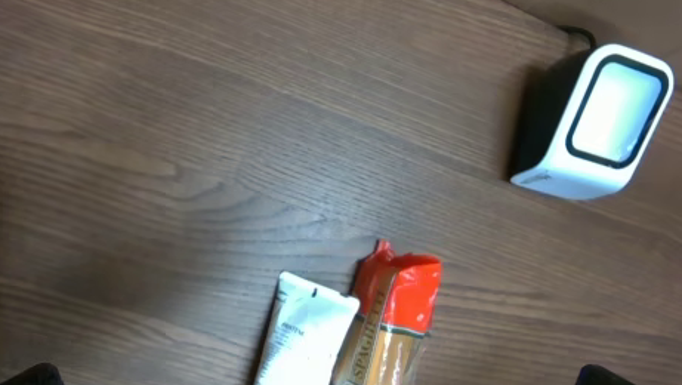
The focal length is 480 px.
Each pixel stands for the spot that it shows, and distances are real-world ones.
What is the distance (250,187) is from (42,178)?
0.161 m

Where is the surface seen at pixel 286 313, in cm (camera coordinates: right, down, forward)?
(-4.4, 9.7, 37.9)

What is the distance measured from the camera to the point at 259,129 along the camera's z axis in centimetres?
40.7

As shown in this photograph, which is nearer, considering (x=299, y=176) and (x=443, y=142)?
(x=299, y=176)

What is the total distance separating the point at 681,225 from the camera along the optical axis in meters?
0.531

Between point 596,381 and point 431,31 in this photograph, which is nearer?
point 596,381

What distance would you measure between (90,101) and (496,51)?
14.43 inches

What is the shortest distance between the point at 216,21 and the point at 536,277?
14.88 inches

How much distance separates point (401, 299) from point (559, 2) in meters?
0.316

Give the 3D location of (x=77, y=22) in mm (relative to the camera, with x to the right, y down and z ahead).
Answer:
(-207, -133, 371)

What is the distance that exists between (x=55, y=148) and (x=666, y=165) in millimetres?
590

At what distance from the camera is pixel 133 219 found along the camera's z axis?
37.3 centimetres

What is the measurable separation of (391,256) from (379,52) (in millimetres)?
183

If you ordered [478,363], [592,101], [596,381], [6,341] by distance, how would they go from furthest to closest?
[478,363] > [592,101] > [6,341] > [596,381]

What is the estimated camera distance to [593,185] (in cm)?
43.6

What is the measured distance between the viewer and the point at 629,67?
407 mm

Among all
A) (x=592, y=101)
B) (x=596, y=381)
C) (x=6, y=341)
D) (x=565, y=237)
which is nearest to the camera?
(x=596, y=381)

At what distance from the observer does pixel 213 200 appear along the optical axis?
0.392 m

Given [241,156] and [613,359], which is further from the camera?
[613,359]

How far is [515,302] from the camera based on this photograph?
468 millimetres

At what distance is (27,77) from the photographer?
357 mm

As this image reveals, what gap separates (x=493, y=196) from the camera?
468mm

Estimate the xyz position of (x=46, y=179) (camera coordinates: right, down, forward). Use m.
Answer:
(-0.227, -0.010, 0.356)
